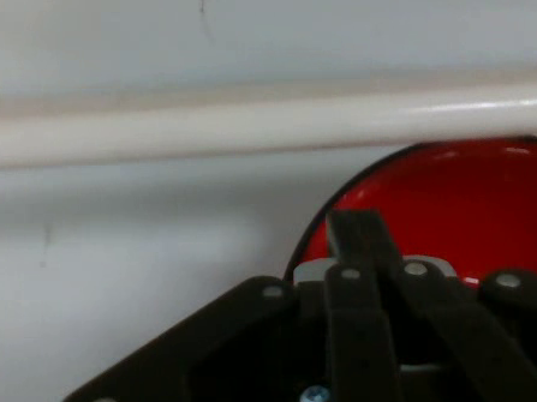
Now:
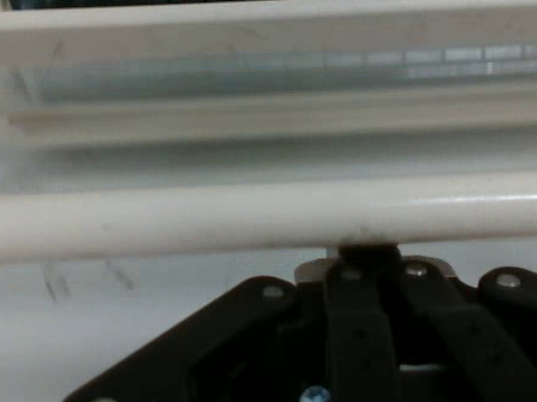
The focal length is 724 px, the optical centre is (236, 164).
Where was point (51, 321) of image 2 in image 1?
out of view
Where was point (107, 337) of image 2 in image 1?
[75, 6]
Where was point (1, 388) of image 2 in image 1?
out of view
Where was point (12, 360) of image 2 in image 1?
out of view
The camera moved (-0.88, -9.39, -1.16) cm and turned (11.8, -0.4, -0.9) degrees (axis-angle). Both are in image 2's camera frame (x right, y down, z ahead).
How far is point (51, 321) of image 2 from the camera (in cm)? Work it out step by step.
Same point in image 1: out of view, so can't triangulate
Depth by eye ≈ 38.3 cm
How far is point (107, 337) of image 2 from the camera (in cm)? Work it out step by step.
Same point in image 1: (75, 6)
Lens distortion: small
Without the rotation = (75, 6) rotated by (-11.8, 0.4, 0.9) degrees = (85, 155)
Disparity in y = 155 - 337 = -182 px
Pixels from centre = 155 - 164 = -9 px
Depth = (focal length × move down - pixels from centre × move ahead) / disparity = (724 × (-9.39) - (-9) × (-1.16)) / (-182) = (-6798.36 - 10.44) / (-182) = -6808.8 / (-182) = 37.4 cm
